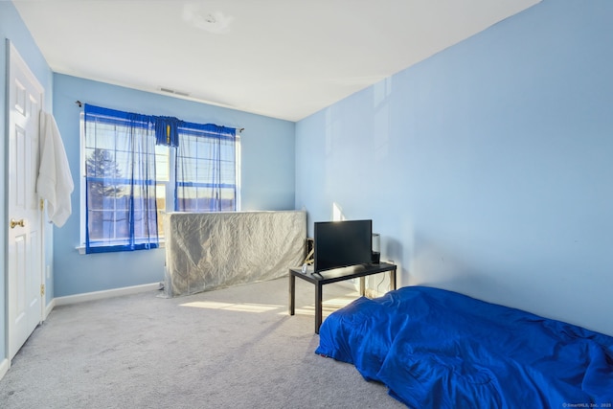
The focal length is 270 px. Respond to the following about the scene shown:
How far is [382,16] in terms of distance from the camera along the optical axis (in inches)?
84.7

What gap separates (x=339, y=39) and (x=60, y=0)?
7.06 ft

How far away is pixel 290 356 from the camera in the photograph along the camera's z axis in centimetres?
208

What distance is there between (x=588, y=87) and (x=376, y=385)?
2.41m

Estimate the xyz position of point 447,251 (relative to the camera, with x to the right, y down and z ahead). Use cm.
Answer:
(136, 45, 261)

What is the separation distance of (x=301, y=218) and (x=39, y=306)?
3.16 metres

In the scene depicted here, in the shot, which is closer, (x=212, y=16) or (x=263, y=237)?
(x=212, y=16)

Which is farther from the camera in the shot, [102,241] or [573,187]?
[102,241]

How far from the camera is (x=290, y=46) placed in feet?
8.42

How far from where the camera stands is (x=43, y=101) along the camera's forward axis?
2.60 meters

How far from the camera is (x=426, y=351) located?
166cm

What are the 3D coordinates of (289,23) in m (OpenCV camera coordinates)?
(-0.14, -1.49, 2.24)

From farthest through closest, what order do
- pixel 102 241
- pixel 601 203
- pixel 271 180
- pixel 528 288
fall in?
pixel 271 180
pixel 102 241
pixel 528 288
pixel 601 203

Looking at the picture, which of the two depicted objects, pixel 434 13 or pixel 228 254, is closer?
pixel 434 13

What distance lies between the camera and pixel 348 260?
2867 millimetres

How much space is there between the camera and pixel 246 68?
118 inches

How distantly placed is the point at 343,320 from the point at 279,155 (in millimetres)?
3279

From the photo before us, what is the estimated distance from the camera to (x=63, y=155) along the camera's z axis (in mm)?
2623

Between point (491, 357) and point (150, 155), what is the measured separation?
4.00m

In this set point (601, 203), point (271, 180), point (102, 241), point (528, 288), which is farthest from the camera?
point (271, 180)

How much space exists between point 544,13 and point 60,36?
3959 millimetres

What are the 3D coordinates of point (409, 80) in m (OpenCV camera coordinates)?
(1.11, -1.33, 2.94)

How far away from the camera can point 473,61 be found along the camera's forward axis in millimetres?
2408
